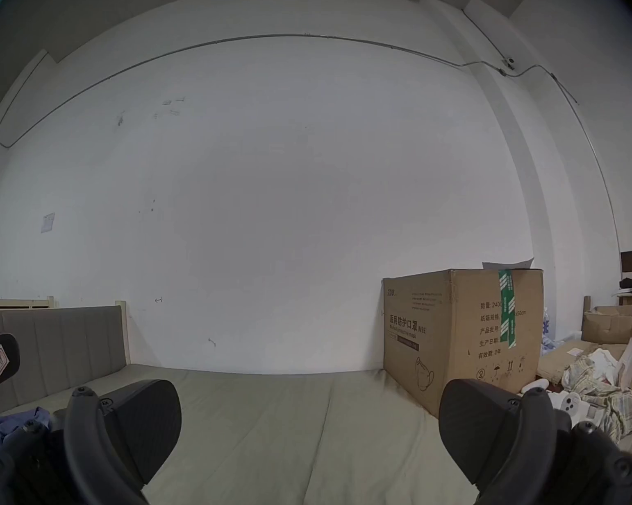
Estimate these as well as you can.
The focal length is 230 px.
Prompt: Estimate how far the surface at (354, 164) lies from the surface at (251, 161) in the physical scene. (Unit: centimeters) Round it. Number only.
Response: 61

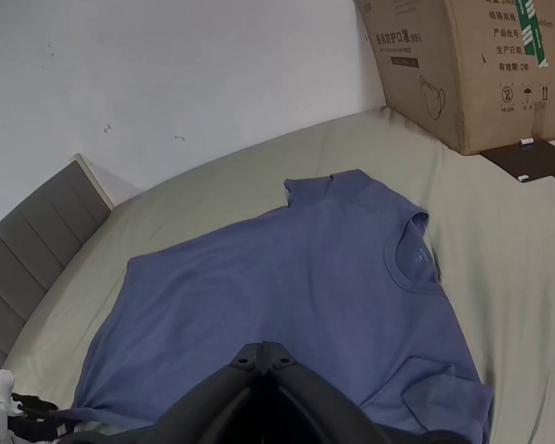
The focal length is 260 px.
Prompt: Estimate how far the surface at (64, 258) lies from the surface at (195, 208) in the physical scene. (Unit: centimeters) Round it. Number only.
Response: 72

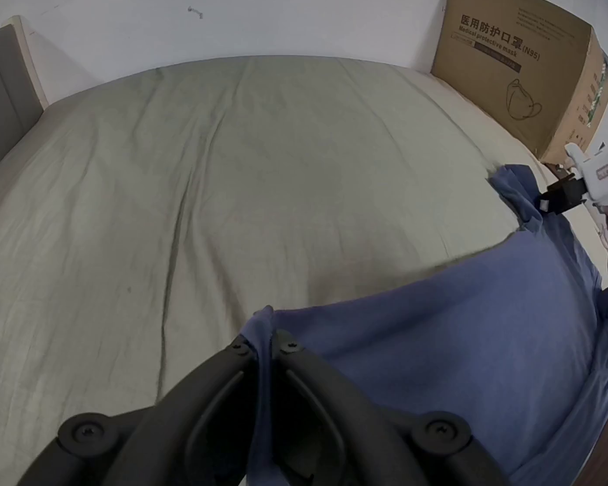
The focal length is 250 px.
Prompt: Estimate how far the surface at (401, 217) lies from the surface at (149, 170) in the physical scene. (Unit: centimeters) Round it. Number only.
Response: 30

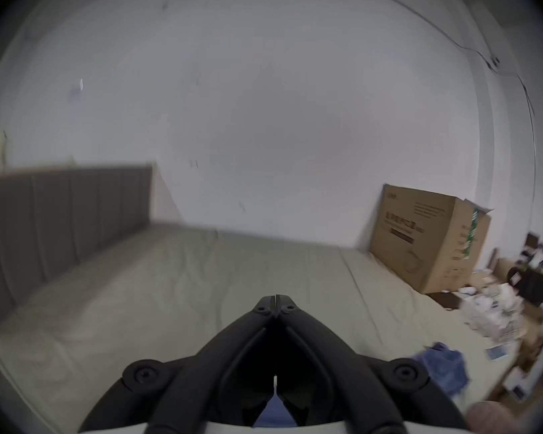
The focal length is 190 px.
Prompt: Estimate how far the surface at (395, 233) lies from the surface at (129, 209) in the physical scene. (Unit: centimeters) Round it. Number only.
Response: 149

